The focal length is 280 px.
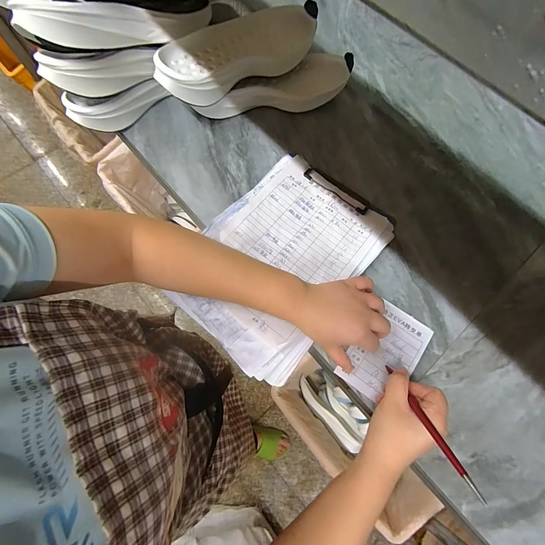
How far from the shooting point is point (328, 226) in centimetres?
43.5

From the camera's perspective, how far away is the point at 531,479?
0.34 metres

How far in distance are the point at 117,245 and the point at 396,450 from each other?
0.35 m

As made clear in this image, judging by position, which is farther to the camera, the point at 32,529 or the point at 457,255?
the point at 457,255

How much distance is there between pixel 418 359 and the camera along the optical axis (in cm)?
37.9

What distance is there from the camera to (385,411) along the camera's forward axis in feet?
1.05

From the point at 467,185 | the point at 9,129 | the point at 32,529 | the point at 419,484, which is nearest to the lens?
the point at 32,529

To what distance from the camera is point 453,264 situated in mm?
437

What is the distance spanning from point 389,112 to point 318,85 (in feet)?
0.46

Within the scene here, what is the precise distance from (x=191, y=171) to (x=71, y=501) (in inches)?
17.08

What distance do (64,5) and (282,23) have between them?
330 mm

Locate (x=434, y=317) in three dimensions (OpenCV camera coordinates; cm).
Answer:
(23.1, 6.4, 40.4)

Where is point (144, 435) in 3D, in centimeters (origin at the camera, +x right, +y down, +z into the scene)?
(-10.0, 12.8, 22.2)

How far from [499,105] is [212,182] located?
57.0 centimetres

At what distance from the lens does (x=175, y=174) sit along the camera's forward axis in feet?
1.54

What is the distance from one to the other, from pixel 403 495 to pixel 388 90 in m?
0.98

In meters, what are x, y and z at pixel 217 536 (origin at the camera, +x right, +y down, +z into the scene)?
(-0.169, 0.806, 0.864)

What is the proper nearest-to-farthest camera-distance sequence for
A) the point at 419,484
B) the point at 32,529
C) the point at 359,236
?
the point at 32,529 → the point at 359,236 → the point at 419,484

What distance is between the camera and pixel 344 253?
420 millimetres

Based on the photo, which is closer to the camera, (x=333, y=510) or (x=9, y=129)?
(x=333, y=510)

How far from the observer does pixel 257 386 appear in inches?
48.63

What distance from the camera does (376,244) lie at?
0.43 meters

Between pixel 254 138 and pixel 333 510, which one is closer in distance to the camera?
pixel 333 510
